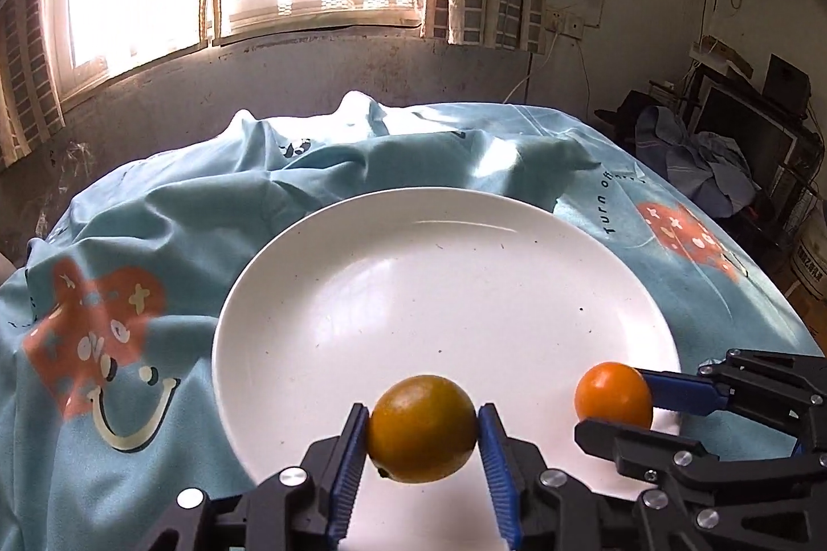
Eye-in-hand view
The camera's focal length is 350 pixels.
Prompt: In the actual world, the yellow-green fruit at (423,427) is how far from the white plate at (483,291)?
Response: Around 0.138 meters.

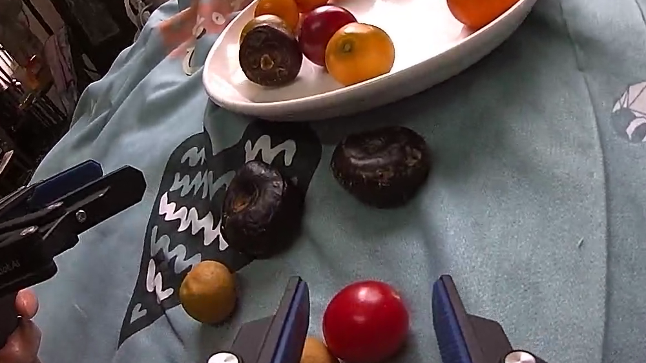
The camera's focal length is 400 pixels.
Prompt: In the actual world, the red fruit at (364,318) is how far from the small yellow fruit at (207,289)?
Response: Around 0.079 meters.

